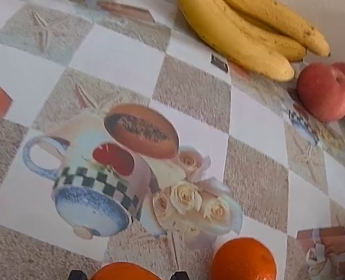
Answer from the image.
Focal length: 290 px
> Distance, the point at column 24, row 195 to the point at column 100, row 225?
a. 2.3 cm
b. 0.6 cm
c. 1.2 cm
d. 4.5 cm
d.
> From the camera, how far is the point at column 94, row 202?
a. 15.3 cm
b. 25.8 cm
a.
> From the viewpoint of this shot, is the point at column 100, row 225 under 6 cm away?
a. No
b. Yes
a.
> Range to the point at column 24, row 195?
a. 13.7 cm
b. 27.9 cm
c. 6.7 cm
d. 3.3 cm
a.
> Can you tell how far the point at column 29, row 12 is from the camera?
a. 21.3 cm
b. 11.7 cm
a.
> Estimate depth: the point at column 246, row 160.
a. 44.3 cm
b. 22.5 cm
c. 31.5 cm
b.
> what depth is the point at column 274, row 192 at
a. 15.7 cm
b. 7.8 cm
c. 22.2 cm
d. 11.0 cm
c.
